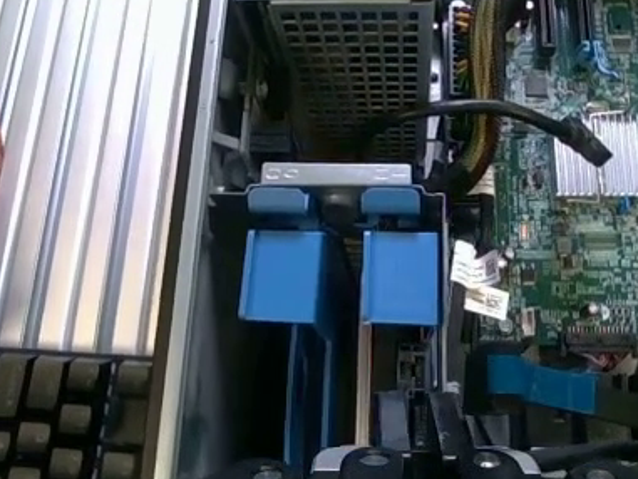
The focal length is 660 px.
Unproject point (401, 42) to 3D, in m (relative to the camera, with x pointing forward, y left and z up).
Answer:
(0.218, -0.028, 0.066)

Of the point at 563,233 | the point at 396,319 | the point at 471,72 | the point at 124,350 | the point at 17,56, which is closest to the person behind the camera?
the point at 396,319

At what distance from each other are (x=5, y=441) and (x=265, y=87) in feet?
0.67

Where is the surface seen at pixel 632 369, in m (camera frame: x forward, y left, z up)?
(0.295, -0.145, -0.060)

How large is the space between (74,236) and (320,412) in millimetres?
218

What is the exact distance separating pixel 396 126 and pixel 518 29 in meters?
0.13

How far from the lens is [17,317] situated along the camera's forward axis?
0.36m

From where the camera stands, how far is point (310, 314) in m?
0.18

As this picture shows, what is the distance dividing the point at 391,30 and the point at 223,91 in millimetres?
58

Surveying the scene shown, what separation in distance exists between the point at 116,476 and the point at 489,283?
0.596 ft

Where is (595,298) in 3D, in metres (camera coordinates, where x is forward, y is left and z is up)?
(0.302, -0.130, -0.028)

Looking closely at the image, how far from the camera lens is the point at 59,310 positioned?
1.183 feet

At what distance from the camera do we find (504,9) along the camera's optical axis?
0.27m

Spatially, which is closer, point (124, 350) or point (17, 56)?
point (124, 350)

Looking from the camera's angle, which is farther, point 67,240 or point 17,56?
point 17,56

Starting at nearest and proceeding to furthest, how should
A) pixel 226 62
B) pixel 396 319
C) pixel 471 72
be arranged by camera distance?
pixel 396 319 → pixel 226 62 → pixel 471 72

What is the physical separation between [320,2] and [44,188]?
244 millimetres

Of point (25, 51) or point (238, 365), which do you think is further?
point (25, 51)

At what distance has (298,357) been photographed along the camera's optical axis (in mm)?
205

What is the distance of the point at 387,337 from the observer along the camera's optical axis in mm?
181

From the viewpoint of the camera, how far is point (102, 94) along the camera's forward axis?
0.40m

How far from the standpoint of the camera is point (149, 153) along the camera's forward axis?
38.2 cm

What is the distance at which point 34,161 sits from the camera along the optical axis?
0.39 m
